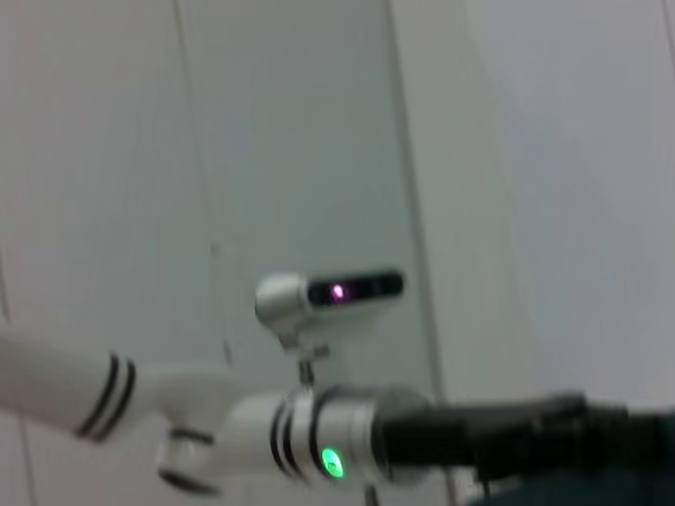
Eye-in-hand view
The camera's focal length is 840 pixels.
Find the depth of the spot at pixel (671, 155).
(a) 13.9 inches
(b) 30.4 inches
b
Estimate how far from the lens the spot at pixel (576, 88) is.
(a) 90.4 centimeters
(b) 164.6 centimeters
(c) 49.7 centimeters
a
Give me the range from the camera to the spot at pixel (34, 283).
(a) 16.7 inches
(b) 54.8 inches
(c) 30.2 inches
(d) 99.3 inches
b
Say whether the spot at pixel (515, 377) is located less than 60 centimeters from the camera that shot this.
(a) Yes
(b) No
b
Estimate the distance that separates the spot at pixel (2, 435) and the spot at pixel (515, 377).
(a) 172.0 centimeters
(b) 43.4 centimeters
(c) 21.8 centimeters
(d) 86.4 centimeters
d
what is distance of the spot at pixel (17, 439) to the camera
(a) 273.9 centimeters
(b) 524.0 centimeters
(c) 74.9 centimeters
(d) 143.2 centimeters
d
